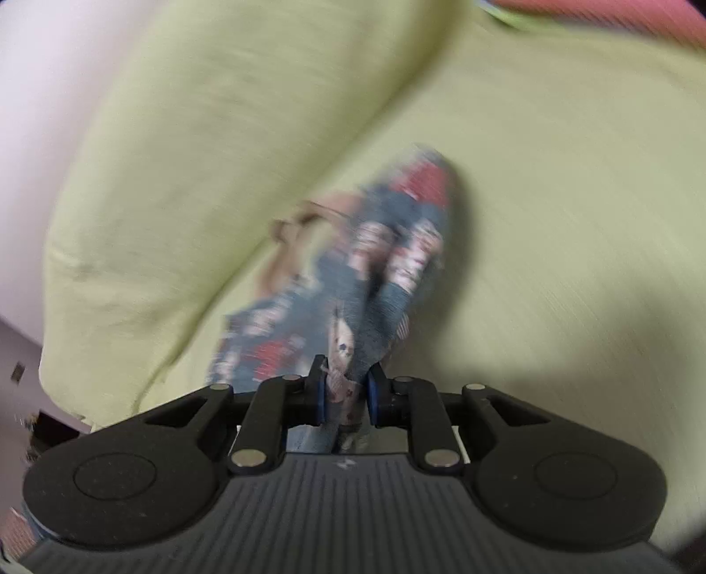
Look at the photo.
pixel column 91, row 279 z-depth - 22 in.
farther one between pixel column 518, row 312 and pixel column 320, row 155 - Pixel column 320, row 155.
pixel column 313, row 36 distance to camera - 14 in.
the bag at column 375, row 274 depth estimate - 6 in.
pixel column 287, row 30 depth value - 14 in.
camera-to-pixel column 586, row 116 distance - 7 in.
